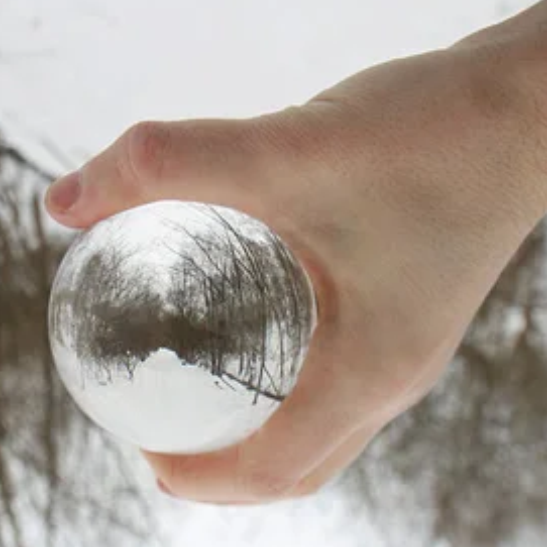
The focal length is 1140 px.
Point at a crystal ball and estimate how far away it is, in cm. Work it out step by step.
Position in the image: (180, 325)
Opposite edges: (49, 330), (313, 319)
Size in pixels = √((313 - 49)² + (330 - 319)²) = 264 px
Real size ≈ 8.0 cm
Distance from the camera = focal length × real size / size in pixels = 1140 × 8.0 / 264 = 34.5 cm
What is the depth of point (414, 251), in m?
0.393
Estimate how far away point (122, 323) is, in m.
0.337
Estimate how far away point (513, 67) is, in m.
0.389
